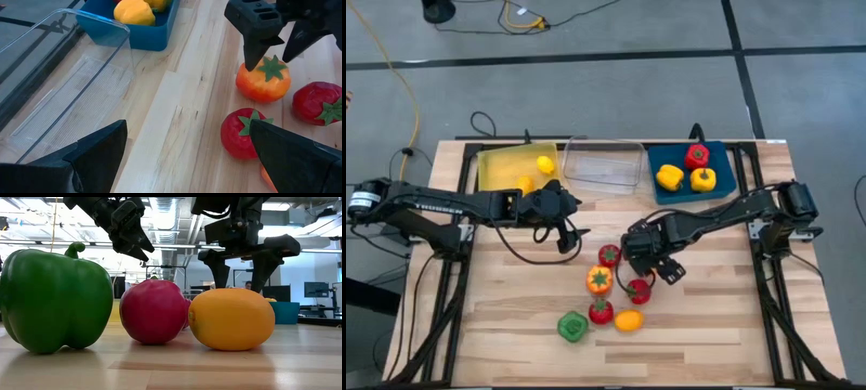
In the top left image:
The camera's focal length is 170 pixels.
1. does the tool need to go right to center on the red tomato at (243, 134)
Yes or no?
Yes.
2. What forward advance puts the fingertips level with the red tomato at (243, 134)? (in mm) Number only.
88
